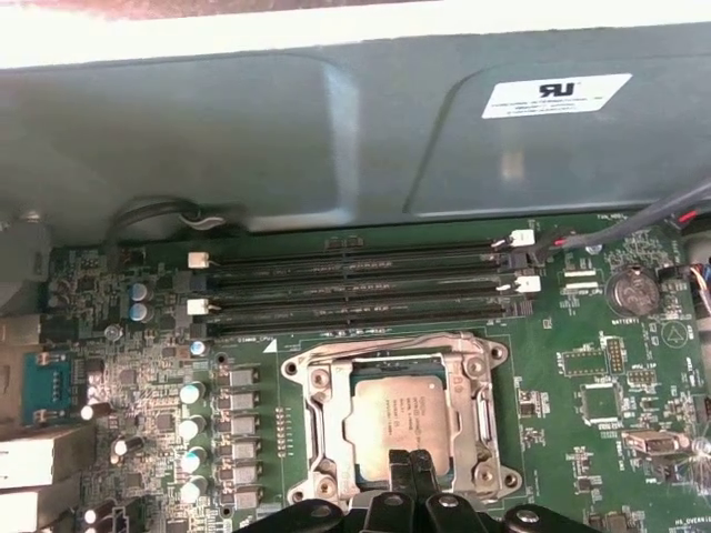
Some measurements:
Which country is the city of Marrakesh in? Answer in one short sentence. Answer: Marrakesh is in Morocco.
the depth at the point @ 319,426? Use a full sentence. Answer: From the lens, the point @ 319,426 is about 7.6 inches away.
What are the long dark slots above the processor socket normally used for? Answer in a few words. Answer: Holding memory (RAM) modules.
Could you work out the distance between the point @ 319,426 and the spot at pixel 339,313? Reply in plain English. Answer: Straight-line distance, the point @ 319,426 to the spot at pixel 339,313: 2.0 inches.
Depth to the spot at pixel 630,223, please. Use a full sentence. Answer: In this image, the depth of the spot at pixel 630,223 is roughly 6.0 inches.
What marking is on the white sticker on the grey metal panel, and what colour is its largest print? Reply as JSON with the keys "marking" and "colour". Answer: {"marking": "a backwards R joined to a U, with smaller text below", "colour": "black"}
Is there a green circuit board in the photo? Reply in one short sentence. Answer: Yes, there is a green circuit board in the photo.
